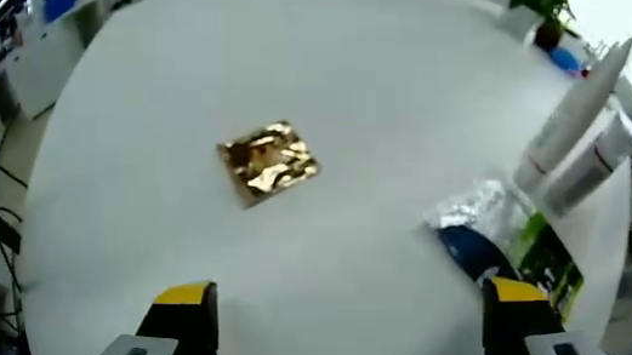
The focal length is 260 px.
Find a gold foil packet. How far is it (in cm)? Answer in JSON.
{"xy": [267, 161], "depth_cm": 18.6}
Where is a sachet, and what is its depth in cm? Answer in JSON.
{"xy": [500, 246], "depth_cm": 16.4}
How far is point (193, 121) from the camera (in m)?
0.199
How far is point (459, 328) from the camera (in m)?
0.129
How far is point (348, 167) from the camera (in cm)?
19.3
